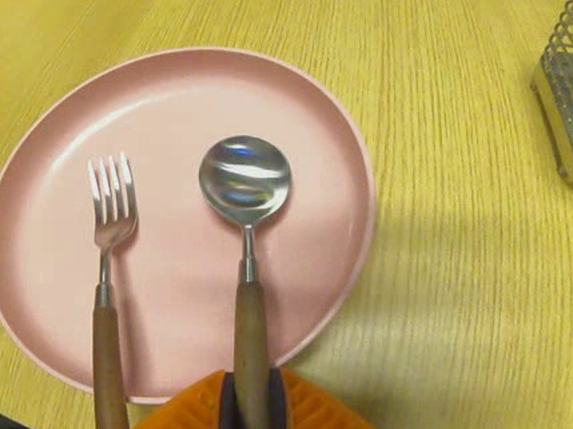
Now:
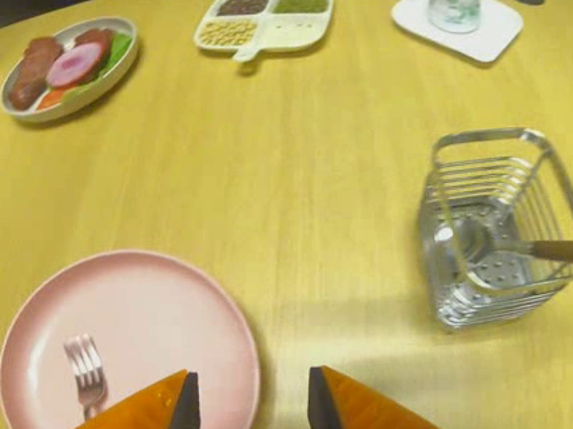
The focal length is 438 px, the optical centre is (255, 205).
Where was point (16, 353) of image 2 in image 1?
[17, 184]
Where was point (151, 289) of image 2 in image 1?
[218, 101]
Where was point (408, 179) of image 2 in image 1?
[519, 39]
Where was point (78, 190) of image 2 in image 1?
[134, 17]
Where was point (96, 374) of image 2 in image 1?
[124, 198]
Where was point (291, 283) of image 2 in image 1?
[396, 114]
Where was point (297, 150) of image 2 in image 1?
out of view
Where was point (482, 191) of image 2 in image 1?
out of view
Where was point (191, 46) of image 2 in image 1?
out of view
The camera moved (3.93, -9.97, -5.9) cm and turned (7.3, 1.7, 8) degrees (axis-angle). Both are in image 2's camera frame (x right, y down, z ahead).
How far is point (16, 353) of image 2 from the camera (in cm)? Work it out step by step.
In image 1: (17, 184)
Lens distortion: too large to triangulate
Depth by eye ≈ 27.4 cm
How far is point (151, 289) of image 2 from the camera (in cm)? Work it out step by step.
In image 1: (218, 101)
Lens distortion: too large to triangulate
Depth by eye ≈ 29.9 cm
